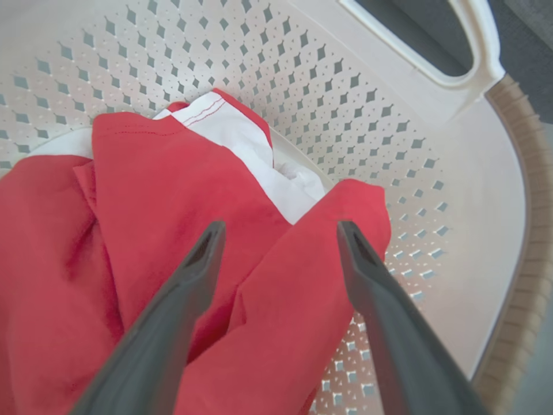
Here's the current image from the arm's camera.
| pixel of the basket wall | (313, 75) |
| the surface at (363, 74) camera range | 157 mm. |
